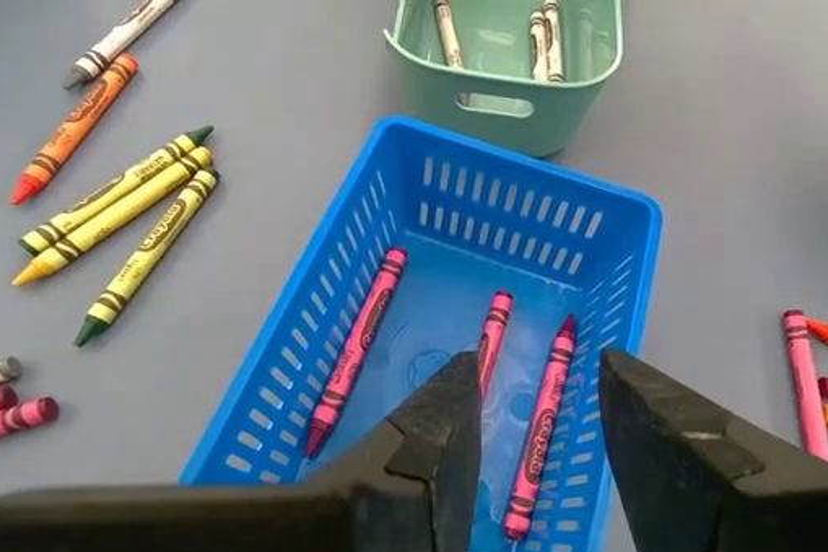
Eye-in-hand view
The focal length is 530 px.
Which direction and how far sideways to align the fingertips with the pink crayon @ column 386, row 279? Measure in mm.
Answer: left by 53 mm
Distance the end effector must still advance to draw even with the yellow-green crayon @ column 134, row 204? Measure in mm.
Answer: 128 mm
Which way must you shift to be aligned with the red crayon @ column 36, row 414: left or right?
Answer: left
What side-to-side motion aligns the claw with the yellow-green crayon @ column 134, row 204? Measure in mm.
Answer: left by 163 mm
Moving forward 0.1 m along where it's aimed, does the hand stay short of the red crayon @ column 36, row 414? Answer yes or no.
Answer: no
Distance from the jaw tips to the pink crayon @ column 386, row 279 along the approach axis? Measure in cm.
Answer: 11.3 cm
